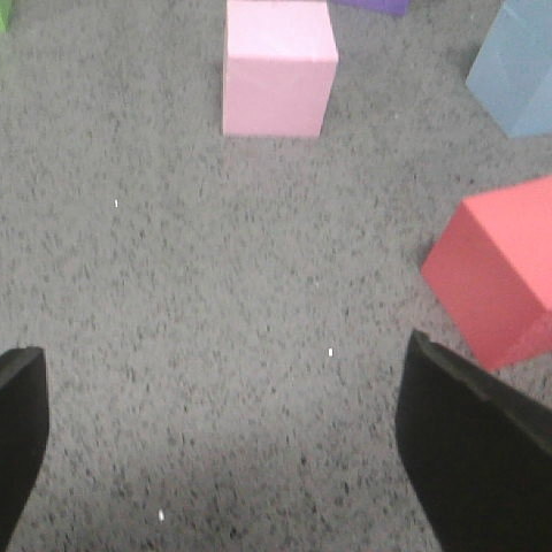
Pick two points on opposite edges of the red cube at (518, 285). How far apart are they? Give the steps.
True size ≈ 8.0 cm
Endpoints: (494, 191), (537, 355)
Size in pixels = √((537 − 494)² + (355 − 191)²) = 170 px
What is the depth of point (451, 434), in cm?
9.0
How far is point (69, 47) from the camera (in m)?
0.408
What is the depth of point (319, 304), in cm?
28.8
